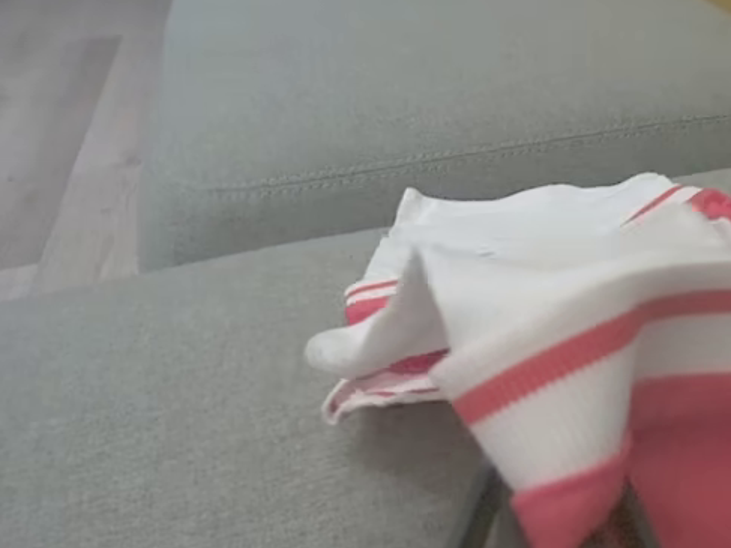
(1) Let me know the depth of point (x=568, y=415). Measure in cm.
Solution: Approximately 8.2 cm.
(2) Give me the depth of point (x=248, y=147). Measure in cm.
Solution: Approximately 53.1 cm.
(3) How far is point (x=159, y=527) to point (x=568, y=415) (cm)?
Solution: Approximately 15.7 cm.
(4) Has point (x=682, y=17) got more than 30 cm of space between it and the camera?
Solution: Yes.
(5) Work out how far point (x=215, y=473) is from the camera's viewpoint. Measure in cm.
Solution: Approximately 22.1 cm.
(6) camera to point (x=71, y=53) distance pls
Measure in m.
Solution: Approximately 2.147 m.
